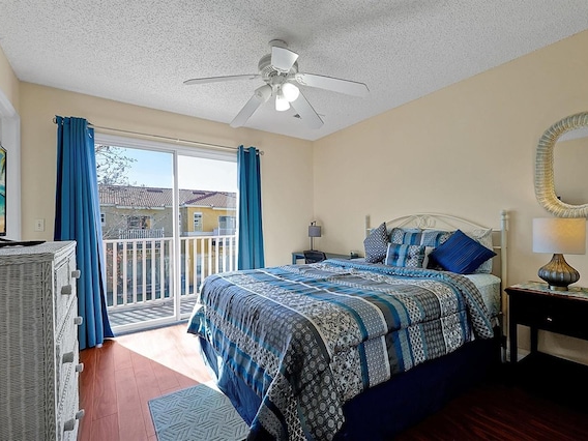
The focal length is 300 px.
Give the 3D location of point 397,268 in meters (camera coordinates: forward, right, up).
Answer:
(2.70, 0.94, -0.44)

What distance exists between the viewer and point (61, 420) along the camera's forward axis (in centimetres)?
116

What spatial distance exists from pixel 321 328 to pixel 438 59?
247cm

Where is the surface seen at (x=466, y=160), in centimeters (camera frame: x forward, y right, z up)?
(298, 174, 60)

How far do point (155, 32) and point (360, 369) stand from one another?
8.62 feet

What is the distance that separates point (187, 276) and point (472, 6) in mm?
4349

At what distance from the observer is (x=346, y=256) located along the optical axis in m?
4.35

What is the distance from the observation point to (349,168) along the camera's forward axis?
441 cm

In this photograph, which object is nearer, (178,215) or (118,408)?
(118,408)

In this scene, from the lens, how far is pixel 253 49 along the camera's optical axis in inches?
95.4

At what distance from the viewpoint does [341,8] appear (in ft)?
6.44

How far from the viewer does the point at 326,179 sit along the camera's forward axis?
4868mm

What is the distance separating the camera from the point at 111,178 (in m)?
3.66

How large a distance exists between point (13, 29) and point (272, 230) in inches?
131

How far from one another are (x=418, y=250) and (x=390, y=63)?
170cm

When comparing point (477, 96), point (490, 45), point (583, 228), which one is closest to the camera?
point (583, 228)

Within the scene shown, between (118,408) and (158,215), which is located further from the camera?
(158,215)

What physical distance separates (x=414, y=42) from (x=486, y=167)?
4.44 feet

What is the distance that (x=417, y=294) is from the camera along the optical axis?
1.97 metres

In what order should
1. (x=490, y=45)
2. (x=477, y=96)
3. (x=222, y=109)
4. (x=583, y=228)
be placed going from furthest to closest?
1. (x=222, y=109)
2. (x=477, y=96)
3. (x=490, y=45)
4. (x=583, y=228)

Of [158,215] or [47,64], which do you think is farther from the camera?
[158,215]

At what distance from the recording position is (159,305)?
4467 millimetres

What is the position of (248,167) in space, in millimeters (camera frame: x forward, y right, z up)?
(4285, -630, 752)
